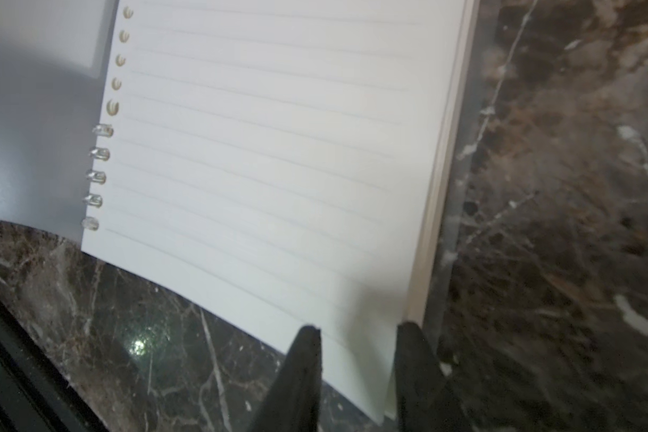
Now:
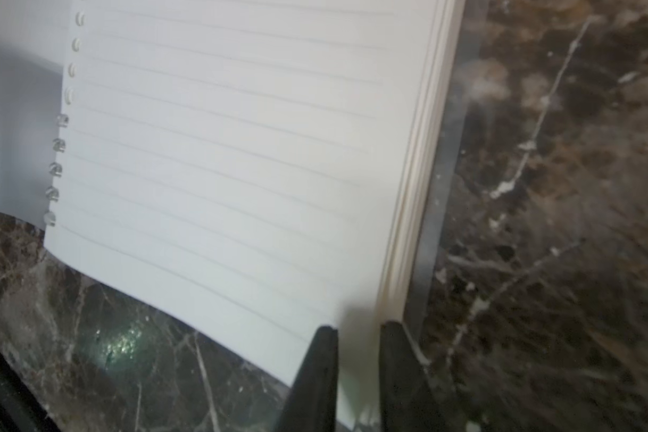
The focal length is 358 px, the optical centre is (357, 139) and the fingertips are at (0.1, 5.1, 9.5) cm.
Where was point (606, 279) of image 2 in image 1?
[558, 226]
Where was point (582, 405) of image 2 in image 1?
[539, 340]
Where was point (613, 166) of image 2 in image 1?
[561, 125]
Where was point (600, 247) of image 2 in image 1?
[552, 198]
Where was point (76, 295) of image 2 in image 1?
[93, 272]
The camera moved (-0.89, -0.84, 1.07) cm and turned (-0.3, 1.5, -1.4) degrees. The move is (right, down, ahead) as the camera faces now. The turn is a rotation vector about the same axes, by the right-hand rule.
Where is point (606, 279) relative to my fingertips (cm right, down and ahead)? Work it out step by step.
Same point in image 1: (558, 226)
Lens distortion: small
Without the rotation = (558, 226) rotated by (0.3, -1.5, 1.4) degrees = (543, 228)
Disparity in x = 543 − 606 = -63 px
Pixels from centre = 543 − 357 = 186 px
Depth = (focal length × move right − pixels from centre × move ahead) ÷ disparity = (358 × (-0.89) − 186 × 1.07) ÷ (-63) = (-318.62 − 199.02) ÷ (-63) = -517.64 ÷ (-63) = 8.2 cm
Right of the camera ≈ 5.7 cm
Down from the camera ≈ 3.0 cm
From the fingertips = (right, down, depth) − fingertips = (5.7, 3.0, 8.2) − (0.1, 5.1, 9.5) = (5.6, -2.1, -1.3) cm
If I closed now, would that point be between the fingertips? no
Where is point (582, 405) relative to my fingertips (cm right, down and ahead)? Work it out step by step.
Same point in image 1: (539, 340)
Lens distortion: small
Without the rotation = (539, 340) rotated by (0.3, -1.5, 1.4) degrees = (522, 339)
Disparity in y = 339 − 405 = -66 px
Pixels from centre = 339 − 139 = 200 px
Depth = (focal length × move down − pixels from centre × move ahead) ÷ disparity = (358 × (-0.84) − 200 × 1.07) ÷ (-66) = (-300.72 − 214) ÷ (-66) = -514.72 ÷ (-66) = 7.8 cm
Right of the camera ≈ 4.9 cm
Down from the camera ≈ 5.4 cm
From the fingertips = (right, down, depth) − fingertips = (4.9, 5.4, 7.8) − (0.1, 5.1, 9.5) = (4.8, 0.3, -1.7) cm
If I closed now, would that point be between the fingertips? maybe
